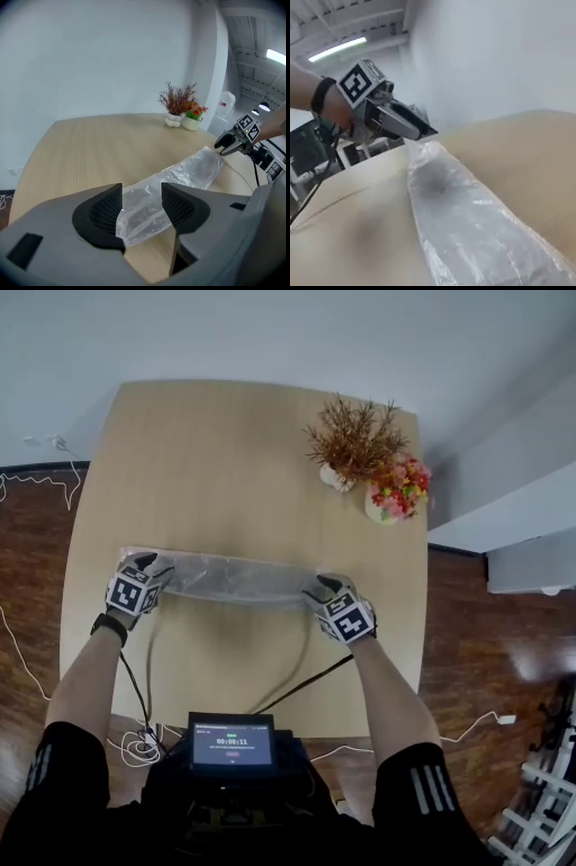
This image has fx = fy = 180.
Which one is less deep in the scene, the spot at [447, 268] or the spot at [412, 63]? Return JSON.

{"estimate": "spot at [447, 268]"}

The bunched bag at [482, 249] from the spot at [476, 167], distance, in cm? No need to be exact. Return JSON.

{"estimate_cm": 20}

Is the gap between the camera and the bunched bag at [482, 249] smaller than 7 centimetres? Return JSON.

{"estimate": false}

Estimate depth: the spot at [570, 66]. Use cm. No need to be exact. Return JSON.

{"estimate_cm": 60}

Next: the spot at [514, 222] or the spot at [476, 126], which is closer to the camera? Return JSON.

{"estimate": "spot at [514, 222]"}

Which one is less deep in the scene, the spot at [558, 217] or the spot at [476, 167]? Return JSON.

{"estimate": "spot at [558, 217]"}

